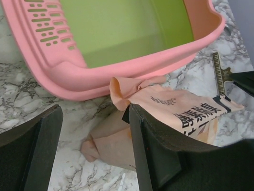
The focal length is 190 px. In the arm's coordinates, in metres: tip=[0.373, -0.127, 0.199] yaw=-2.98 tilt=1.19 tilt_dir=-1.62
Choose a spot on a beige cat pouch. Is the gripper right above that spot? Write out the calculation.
Beige cat pouch: pixel (179, 113)
Spot straight below the gripper: (46, 122)
Offset right in the picture ≈ 0.109 m
Offset up in the picture ≈ 0.002 m
Picture right, in the arm's axes = (cos(yaw), sin(yaw)) = (cos(-2.98), sin(-2.98)) = (-0.987, -0.161)
Picture up, in the arm's axes = (-sin(yaw), cos(yaw)) = (0.161, -0.987)
Move = offset right × picture right + offset up × picture up = 0.109 × (-0.987, -0.161) + 0.002 × (0.161, -0.987) = (-0.107, -0.020) m
Target = tip + move = (0.373, -0.127) + (-0.107, -0.020) = (0.266, -0.147) m
Length of the move = √((-0.107)² + (-0.020)²) = 0.109 m
Lined up (within 0.02 m)? 0.109 ≥ 0.02, so no
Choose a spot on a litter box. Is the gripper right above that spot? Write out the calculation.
Litter box: pixel (117, 24)
Spot straight below the gripper: (46, 122)
Offset right in the picture ≈ 0.132 m
Offset up in the picture ≈ 0.211 m
Picture right, in the arm's axes = (cos(yaw), sin(yaw)) = (cos(-2.98), sin(-2.98)) = (-0.987, -0.161)
Picture up, in the arm's axes = (-sin(yaw), cos(yaw)) = (0.161, -0.987)
Move = offset right × picture right + offset up × picture up = 0.132 × (-0.987, -0.161) + 0.211 × (0.161, -0.987) = (-0.096, -0.230) m
Target = tip + move = (0.373, -0.127) + (-0.096, -0.230) = (0.277, -0.357) m
Length of the move = √((-0.096)² + (-0.230)²) = 0.249 m
Lined up (within 0.02 m)? 0.249 ≥ 0.02, so no
